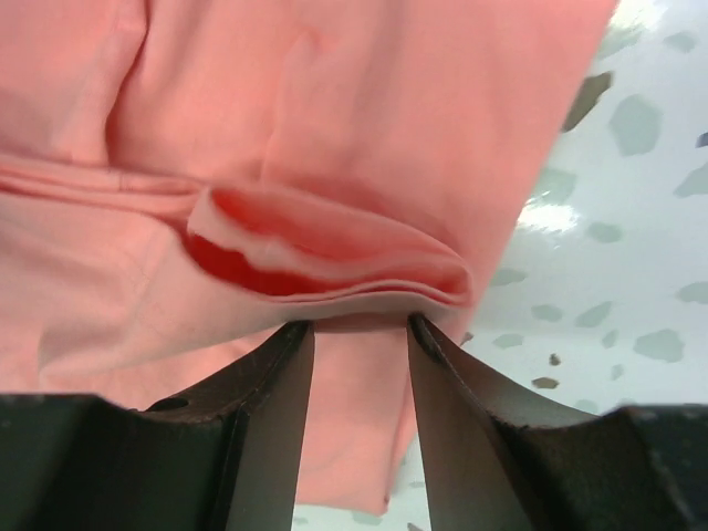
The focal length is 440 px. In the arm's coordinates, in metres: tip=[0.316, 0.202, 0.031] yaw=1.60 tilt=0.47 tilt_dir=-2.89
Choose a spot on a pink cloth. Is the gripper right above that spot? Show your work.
Pink cloth: at (333, 155)
Spot straight below the gripper: (359, 321)
Error right in the picture: about -0.008 m
Error up in the picture: about 0.055 m
Picture right, in the arm's axes = (cos(yaw), sin(yaw)) = (cos(1.60), sin(1.60)) = (-0.029, 1.000)
Picture up, in the arm's axes = (-sin(yaw), cos(yaw)) = (-1.000, -0.029)
Move = error right * picture right + error up * picture up = -0.008 * (-0.029, 1.000) + 0.055 * (-1.000, -0.029) = (-0.055, -0.010) m
Goal = tip + move = (0.316, 0.202) + (-0.055, -0.010) = (0.261, 0.192) m
Length of the move = sqrt((-0.055)^2 + (-0.010)^2) = 0.056 m
Lined up (within 0.02 m)? 0.056 >= 0.02, so no
